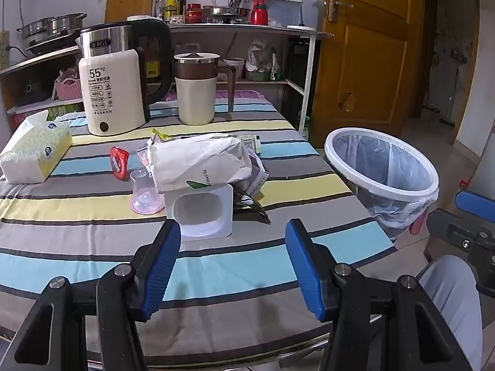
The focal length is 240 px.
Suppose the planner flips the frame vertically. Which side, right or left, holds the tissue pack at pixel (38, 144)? Left
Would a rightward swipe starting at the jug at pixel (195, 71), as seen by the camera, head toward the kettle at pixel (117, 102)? No
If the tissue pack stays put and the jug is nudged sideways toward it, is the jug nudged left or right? Left
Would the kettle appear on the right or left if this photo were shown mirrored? Right
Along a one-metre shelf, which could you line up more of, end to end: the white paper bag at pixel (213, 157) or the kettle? The white paper bag
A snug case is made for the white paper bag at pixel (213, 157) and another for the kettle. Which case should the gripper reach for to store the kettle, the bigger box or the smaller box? The bigger box
